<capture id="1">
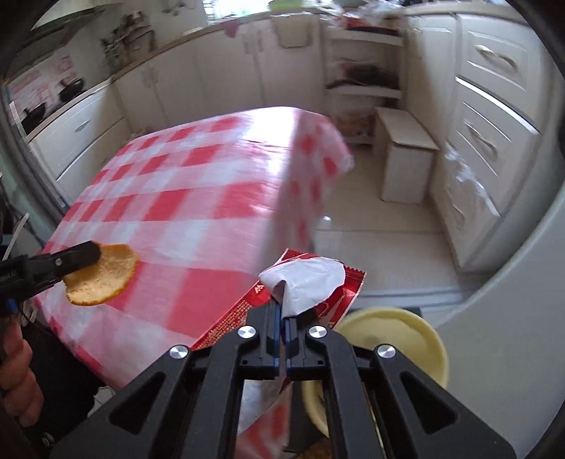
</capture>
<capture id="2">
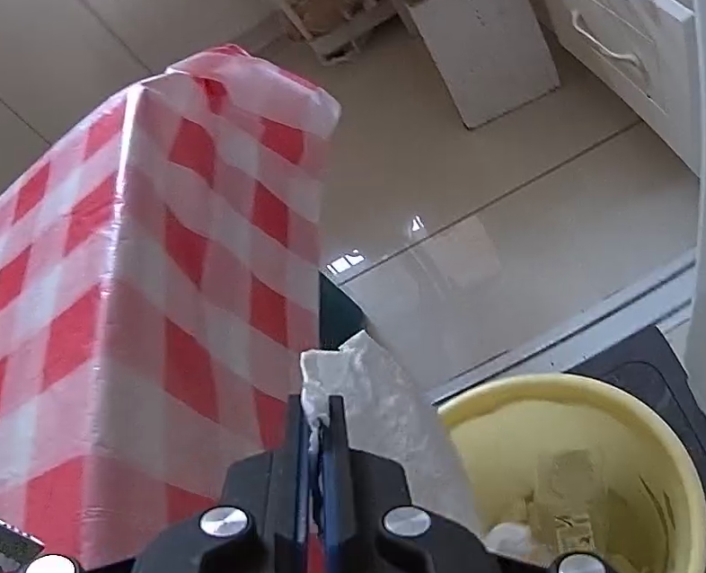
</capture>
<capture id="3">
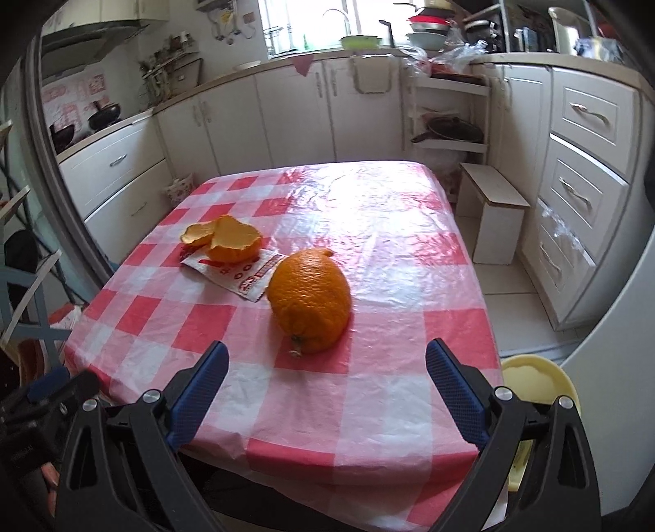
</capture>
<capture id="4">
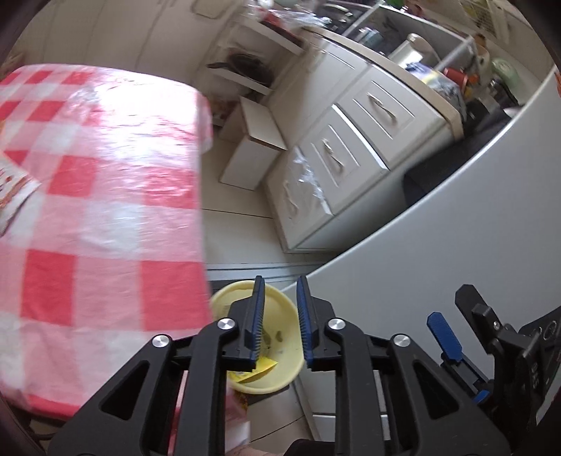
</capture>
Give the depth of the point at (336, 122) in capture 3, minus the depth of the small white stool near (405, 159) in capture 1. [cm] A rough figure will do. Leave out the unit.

50

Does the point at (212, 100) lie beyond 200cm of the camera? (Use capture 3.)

no

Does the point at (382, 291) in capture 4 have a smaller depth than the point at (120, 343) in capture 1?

no

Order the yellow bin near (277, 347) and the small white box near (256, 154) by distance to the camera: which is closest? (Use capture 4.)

yellow bin

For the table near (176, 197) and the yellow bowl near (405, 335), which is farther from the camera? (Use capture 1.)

yellow bowl

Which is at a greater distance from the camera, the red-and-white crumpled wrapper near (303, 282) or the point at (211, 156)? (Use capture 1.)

point at (211, 156)

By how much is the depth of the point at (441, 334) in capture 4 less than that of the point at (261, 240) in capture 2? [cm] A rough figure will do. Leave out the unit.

38

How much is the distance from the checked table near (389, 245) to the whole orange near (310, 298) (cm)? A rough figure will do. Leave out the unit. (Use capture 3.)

13

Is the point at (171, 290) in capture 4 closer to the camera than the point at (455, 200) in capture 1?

yes

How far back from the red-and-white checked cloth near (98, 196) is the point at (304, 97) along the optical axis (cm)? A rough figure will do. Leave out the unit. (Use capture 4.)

64

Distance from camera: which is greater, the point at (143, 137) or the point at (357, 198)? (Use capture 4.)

point at (357, 198)

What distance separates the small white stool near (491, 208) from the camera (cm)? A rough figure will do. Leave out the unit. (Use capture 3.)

66

